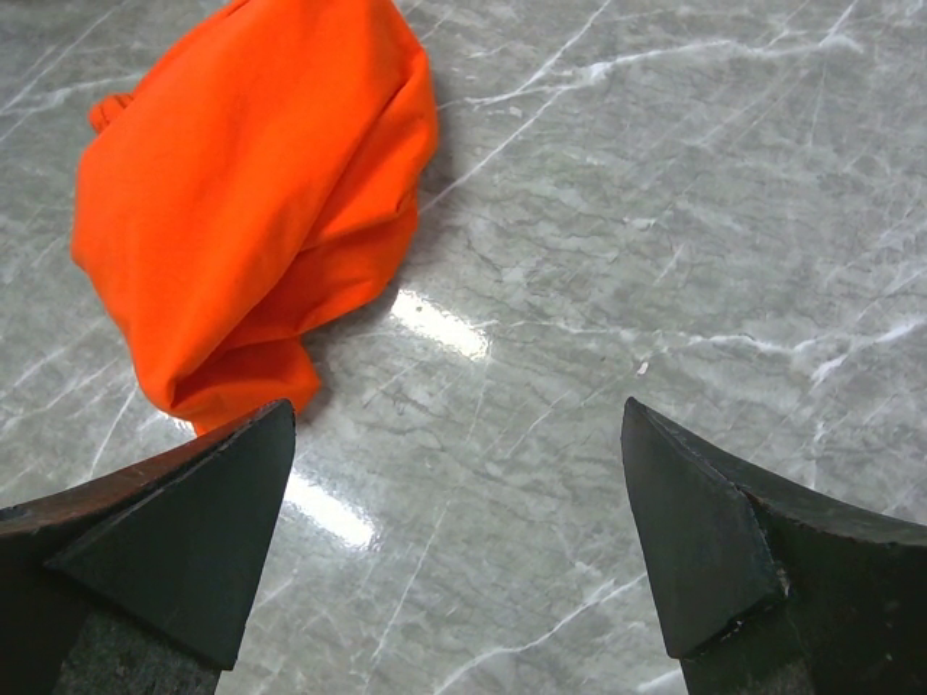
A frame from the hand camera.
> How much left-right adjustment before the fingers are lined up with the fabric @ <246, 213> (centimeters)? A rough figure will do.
left: 11
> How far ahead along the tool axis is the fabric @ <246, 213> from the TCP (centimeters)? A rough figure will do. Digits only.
14
